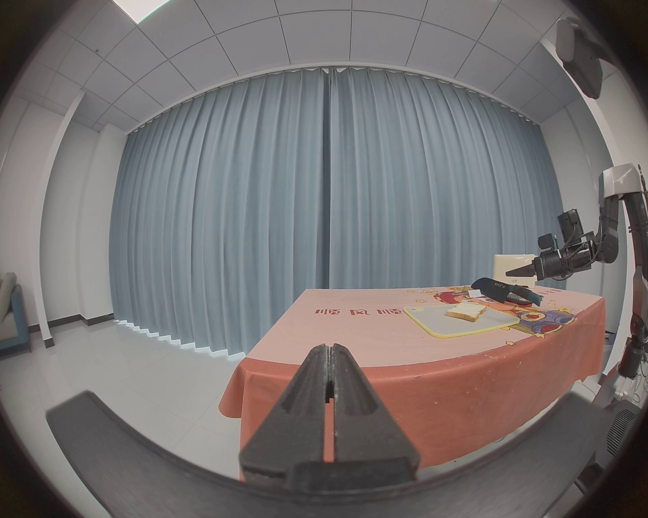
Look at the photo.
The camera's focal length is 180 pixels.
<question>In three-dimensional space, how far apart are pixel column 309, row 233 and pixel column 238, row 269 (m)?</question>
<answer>0.65m</answer>
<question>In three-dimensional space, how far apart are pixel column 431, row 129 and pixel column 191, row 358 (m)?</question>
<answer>2.96m</answer>
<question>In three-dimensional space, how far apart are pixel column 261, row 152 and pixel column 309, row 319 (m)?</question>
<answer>1.45m</answer>
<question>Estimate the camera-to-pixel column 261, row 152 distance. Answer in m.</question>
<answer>1.30m</answer>
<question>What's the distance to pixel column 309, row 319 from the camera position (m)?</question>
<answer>0.40m</answer>
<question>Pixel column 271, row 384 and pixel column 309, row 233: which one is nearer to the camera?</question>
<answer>pixel column 271, row 384</answer>
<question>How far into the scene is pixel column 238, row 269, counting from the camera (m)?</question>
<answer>1.33m</answer>
